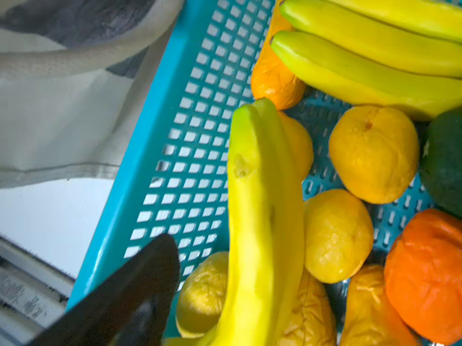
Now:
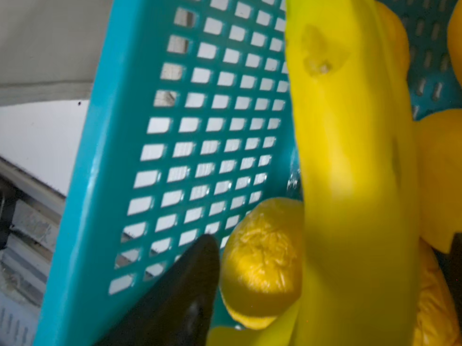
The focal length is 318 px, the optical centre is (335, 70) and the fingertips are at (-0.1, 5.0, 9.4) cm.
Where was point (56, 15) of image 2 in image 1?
[83, 122]
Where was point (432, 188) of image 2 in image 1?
[311, 237]
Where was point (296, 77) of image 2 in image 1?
[230, 177]
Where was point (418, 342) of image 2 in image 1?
[302, 340]
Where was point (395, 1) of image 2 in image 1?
[311, 114]
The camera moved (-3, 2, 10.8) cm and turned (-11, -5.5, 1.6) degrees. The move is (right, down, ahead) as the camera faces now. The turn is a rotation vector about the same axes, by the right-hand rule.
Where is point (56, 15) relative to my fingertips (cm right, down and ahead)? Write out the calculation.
In image 1: (83, 122)
Lens distortion: small
Without the rotation = (83, 122) rotated by (11, 5.5, -1.6) degrees = (133, 65)
Disparity in x = 133 − 56 = 77 px
Pixels from centre = 133 − 335 = -202 px
Depth = (focal length × move right − pixels from centre × move ahead) ÷ disparity = (318 × (-3) − (-202) × 10.8) ÷ 77 = (-954 − (-2181.6)) ÷ 77 = 1227.6 ÷ 77 = 15.9 cm
Right of the camera ≈ -14.0 cm
Down from the camera ≈ -2.6 cm
Offset = (right, down, depth) − fingertips = (-14.0, -2.6, 15.9) − (-0.1, 5.0, 9.4) = (-13.9, -7.6, 6.5) cm
Between the fingers? no
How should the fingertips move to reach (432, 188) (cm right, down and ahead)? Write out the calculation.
In image 1: (311, 237)
Lens distortion: small
Without the rotation = (311, 237) rotated by (11, 5.5, -1.6) degrees = (346, 165)
Disparity in x = 346 − 432 = -86 px
Pixels from centre = 346 − 335 = 11 px
Depth = (focal length × move right − pixels from centre × move ahead) ÷ disparity = (318 × (-3) − 11 × 10.8) ÷ (-86) = (-954 − 118.8) ÷ (-86) = -1072.8 ÷ (-86) = 12.5 cm
Right of the camera ≈ 3.8 cm
Down from the camera ≈ 4.3 cm
Offset = (right, down, depth) − fingertips = (3.8, 4.3, 12.5) − (-0.1, 5.0, 9.4) = (3.9, -0.7, 3.1) cm
Between the fingers? no
